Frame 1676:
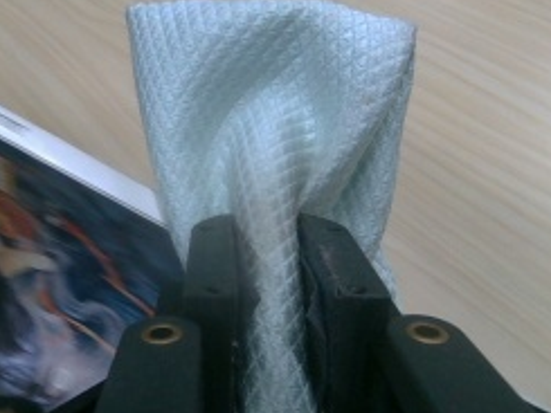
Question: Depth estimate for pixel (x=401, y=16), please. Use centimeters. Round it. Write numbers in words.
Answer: twenty-nine centimetres

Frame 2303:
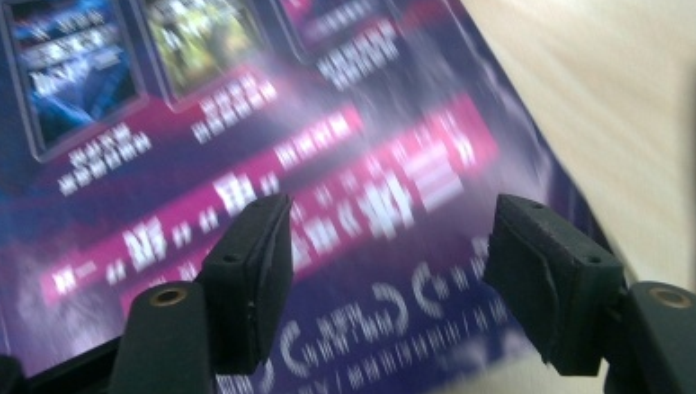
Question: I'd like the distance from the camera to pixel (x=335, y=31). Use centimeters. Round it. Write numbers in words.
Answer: fifteen centimetres

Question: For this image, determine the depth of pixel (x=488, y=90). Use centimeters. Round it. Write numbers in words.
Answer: fourteen centimetres

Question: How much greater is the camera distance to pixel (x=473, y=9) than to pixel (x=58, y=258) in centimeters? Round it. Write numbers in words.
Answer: three centimetres

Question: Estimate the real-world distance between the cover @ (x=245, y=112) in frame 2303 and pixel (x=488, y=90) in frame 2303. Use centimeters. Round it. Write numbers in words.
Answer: nine centimetres

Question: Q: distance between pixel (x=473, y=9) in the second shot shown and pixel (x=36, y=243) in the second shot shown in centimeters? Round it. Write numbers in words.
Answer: eighteen centimetres

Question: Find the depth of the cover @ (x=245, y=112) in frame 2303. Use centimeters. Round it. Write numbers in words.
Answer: fourteen centimetres

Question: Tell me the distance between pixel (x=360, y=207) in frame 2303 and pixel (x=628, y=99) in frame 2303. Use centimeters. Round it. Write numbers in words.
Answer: eleven centimetres

